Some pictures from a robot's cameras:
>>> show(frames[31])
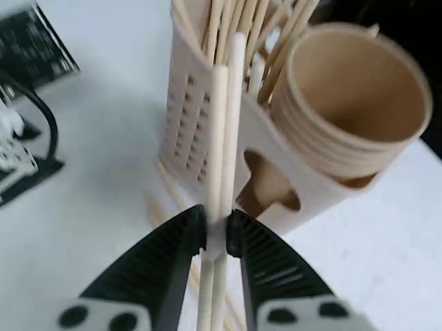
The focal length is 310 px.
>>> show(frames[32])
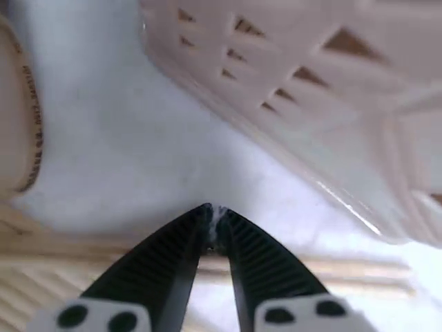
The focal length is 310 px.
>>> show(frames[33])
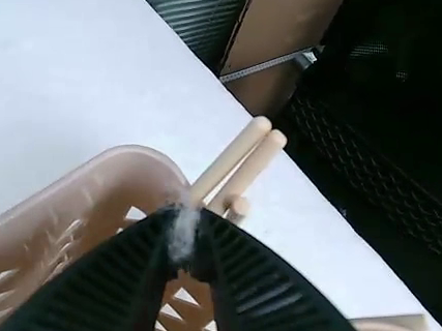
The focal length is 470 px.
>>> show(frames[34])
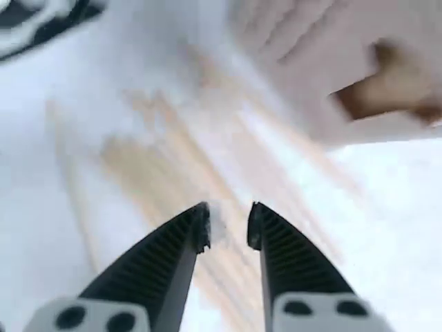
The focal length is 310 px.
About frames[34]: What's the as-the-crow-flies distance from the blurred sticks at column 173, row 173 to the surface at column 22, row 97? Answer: 11.9 cm.
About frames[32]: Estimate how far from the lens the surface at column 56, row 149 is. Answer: 12.0 cm.
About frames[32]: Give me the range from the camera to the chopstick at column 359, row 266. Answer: 13.3 cm.
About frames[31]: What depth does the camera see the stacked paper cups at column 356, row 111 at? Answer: 20.8 cm.
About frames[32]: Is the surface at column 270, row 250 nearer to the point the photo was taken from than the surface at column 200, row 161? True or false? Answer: True.
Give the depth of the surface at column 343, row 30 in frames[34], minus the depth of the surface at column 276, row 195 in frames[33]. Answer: -23.5 cm.
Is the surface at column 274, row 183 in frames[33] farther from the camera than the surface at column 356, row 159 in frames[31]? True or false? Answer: True.
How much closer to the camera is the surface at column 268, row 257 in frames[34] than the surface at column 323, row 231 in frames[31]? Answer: 23.6 cm.
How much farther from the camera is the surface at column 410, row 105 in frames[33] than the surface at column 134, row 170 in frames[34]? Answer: 35.7 cm.
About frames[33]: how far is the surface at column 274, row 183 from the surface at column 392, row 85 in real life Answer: 30.0 cm.
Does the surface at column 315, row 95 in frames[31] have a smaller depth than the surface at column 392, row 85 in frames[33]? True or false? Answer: True.
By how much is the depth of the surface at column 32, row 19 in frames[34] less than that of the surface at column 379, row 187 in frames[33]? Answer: 43.1 cm.
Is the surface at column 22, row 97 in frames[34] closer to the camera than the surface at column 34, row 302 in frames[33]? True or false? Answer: False.
